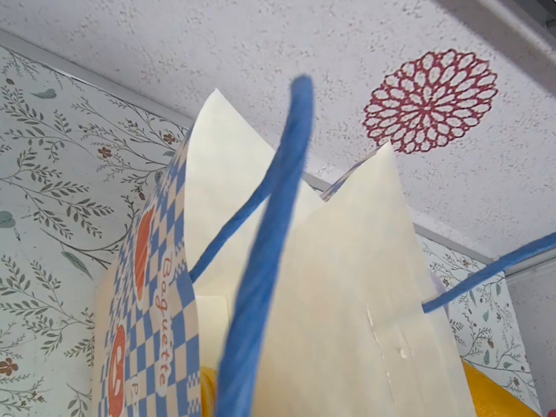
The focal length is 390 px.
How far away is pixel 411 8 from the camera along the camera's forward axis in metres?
0.497

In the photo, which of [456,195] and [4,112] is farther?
[456,195]

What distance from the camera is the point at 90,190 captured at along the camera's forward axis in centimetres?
42.7

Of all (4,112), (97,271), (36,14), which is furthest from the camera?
(36,14)

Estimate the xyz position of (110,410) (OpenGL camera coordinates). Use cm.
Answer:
(-10.3, -11.6, -21.6)

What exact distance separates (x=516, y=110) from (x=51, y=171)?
0.619 meters

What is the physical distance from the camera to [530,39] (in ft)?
1.746

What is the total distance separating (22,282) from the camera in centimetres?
34.1

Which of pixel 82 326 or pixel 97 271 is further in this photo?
pixel 97 271

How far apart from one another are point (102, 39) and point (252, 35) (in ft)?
0.622

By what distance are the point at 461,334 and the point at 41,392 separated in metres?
0.648

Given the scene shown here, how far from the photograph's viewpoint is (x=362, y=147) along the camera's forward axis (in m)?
0.664

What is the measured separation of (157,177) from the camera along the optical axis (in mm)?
487

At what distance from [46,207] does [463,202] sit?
698 mm

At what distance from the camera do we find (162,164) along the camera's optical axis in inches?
19.75

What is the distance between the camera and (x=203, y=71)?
54.4cm

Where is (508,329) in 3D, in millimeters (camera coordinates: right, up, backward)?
(436, -222, -777)

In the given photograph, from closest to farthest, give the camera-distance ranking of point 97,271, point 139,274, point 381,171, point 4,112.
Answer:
1. point 139,274
2. point 381,171
3. point 97,271
4. point 4,112

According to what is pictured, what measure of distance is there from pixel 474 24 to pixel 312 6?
0.193 meters

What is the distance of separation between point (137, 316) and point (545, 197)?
2.584ft

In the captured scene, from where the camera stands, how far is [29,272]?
0.349 m

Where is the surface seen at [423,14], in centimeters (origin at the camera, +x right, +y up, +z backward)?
(16.4, 20.5, -50.2)

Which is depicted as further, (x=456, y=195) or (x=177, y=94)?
(x=456, y=195)
